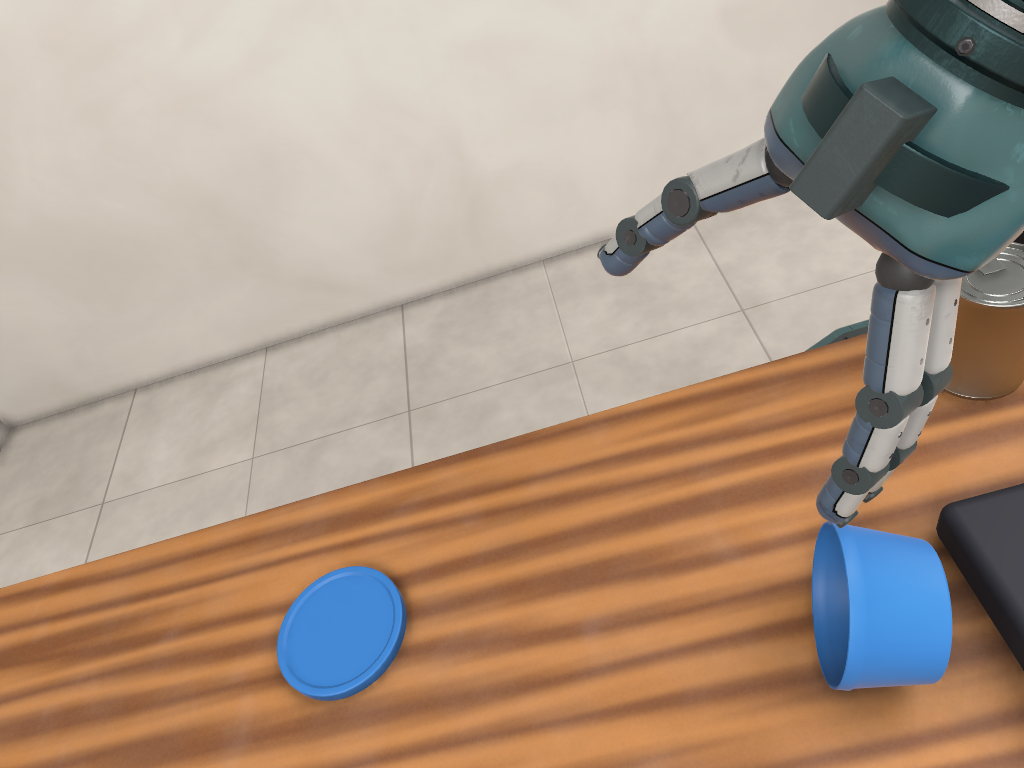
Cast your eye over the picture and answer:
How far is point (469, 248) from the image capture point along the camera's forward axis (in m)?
1.936

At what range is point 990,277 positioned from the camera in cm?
47.1

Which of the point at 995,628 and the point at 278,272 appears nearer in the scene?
the point at 995,628

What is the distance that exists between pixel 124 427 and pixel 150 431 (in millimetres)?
99

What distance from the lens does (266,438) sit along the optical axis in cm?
182.6

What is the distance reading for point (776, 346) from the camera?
1.586m

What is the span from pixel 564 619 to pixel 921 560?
21.6 centimetres

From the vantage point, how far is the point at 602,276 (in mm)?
1886

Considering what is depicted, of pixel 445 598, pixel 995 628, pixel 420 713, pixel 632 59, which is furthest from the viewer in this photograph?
pixel 632 59

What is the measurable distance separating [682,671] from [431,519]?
0.711 ft

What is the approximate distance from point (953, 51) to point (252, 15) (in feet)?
5.178

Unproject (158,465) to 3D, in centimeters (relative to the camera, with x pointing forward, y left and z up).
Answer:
(186.7, 88.6, -20.4)

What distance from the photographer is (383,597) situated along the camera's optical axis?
0.528 meters

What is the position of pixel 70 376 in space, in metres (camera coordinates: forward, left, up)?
(2.043, 1.210, 0.021)

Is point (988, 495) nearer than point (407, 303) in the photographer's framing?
Yes

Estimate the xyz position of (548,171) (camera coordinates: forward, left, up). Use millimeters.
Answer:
(1811, -89, 516)

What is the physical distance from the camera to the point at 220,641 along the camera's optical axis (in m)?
0.550

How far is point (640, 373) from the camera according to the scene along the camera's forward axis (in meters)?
1.639

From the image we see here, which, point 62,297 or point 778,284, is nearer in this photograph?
point 778,284

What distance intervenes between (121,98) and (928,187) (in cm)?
172.7

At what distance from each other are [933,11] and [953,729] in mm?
371

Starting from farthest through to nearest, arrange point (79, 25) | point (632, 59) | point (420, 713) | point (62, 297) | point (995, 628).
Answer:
point (62, 297) → point (632, 59) → point (79, 25) → point (420, 713) → point (995, 628)

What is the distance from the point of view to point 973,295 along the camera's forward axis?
46.4cm
